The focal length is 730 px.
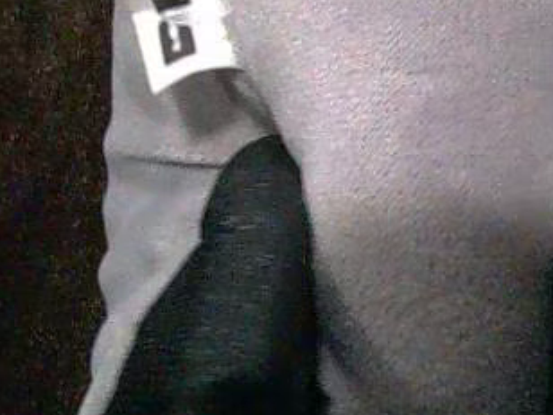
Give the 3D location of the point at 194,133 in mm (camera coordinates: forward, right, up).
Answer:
(106, -12, 11)

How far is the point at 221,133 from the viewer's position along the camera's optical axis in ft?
0.335

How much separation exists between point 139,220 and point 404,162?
0.058 m

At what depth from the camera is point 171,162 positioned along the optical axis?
0.367 feet

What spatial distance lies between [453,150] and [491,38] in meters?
0.014

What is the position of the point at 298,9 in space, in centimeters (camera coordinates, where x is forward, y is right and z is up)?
(7.8, 0.2, 2.1)

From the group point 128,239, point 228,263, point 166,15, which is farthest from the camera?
point 128,239

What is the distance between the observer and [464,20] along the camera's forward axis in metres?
0.074

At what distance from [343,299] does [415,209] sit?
0.037ft

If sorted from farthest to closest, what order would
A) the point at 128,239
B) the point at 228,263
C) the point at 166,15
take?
the point at 128,239
the point at 166,15
the point at 228,263

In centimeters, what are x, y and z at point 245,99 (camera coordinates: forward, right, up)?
(9.5, -0.4, 1.4)

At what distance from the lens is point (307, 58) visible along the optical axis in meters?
0.076

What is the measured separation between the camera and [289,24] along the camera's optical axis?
3.07 inches

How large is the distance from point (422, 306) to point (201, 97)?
0.157 feet

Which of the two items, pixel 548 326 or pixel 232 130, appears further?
pixel 232 130

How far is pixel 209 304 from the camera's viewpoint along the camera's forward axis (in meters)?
0.066

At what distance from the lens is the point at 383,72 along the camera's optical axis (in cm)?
7.3

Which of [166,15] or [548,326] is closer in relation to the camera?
[548,326]

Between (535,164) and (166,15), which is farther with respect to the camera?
(166,15)

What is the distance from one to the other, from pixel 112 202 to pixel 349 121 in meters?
0.062

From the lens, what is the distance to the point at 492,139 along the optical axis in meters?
0.072

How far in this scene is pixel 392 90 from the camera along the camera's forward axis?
0.073 m
